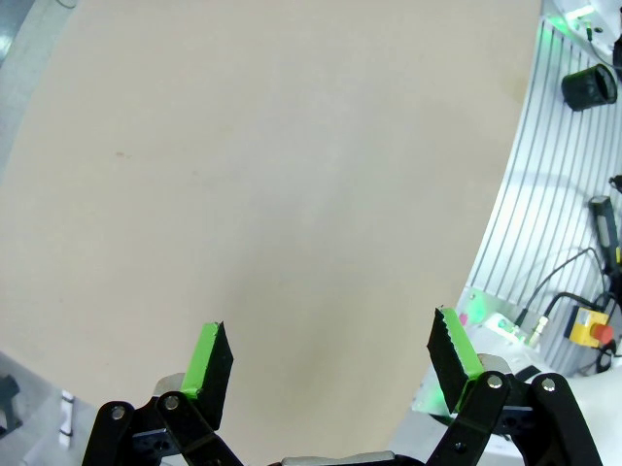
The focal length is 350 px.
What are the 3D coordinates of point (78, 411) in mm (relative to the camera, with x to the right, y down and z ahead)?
(-1147, 853, 1321)

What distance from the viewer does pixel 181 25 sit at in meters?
0.340

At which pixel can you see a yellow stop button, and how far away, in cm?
(592, 331), 53.7 cm

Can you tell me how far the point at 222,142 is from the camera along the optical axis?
35.9cm

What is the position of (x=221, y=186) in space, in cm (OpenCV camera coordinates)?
(-9.5, -5.4, 36.4)

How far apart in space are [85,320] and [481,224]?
499 mm

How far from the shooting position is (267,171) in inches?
14.44

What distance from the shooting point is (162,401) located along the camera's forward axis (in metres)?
0.090

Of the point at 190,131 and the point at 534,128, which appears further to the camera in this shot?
the point at 534,128

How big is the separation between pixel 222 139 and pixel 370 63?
18.8 cm

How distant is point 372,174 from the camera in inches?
14.89

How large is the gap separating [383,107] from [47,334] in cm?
50.5

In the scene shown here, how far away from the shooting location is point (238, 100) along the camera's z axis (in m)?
0.356

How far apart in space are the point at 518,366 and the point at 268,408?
0.345m

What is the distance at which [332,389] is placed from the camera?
398mm

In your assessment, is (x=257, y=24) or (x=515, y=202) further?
(x=515, y=202)

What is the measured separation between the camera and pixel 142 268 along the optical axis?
36.3 centimetres
